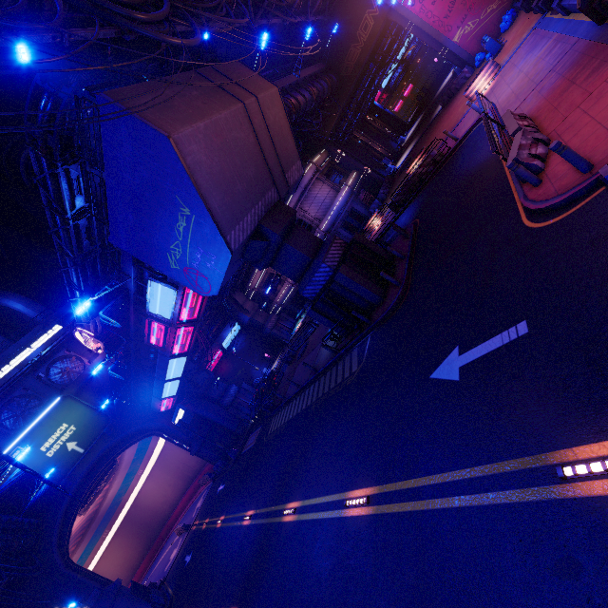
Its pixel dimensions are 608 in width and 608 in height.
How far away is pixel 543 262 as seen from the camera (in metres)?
7.08

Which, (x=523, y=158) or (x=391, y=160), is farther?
(x=391, y=160)

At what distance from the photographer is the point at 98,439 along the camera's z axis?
30594 mm

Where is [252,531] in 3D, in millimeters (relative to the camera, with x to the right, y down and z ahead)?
(-2557, 11238, 15016)

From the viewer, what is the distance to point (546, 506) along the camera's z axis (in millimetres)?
4414

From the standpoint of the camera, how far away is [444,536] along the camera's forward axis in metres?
5.62

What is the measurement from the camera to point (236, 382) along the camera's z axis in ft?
135

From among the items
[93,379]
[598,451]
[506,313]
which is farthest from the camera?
[93,379]

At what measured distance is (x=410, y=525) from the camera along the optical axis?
6.43m

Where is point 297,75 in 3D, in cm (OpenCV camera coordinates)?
(-50, -1867, 2484)

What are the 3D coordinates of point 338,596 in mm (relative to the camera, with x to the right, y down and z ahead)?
(826, 6956, 7238)

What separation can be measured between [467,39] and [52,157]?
33225 mm

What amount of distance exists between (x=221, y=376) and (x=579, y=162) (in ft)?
132

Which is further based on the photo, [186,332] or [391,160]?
[391,160]

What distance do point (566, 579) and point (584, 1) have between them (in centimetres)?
1600

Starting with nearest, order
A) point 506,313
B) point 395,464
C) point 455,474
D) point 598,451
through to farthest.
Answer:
point 598,451
point 455,474
point 506,313
point 395,464

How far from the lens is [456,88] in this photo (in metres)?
28.7

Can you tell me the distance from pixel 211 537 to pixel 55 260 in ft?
150

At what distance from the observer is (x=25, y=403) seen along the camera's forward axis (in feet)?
105

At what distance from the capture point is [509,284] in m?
7.74

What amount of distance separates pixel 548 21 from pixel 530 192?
1449 cm

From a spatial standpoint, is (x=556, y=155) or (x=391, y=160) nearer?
(x=556, y=155)

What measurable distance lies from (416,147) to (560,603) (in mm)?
36982
